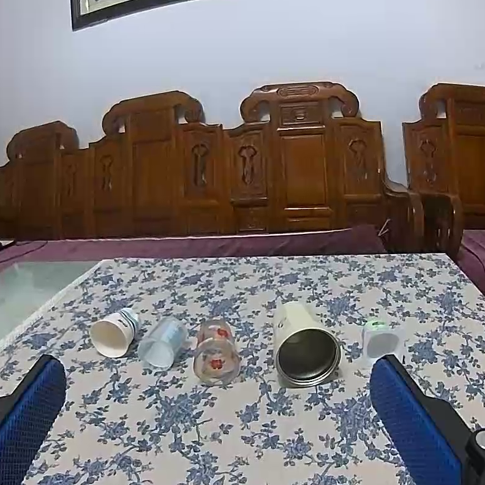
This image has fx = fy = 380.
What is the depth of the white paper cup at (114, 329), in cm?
63.3
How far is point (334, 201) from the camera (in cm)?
154.9
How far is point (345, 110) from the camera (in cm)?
149.1
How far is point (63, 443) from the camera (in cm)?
41.5
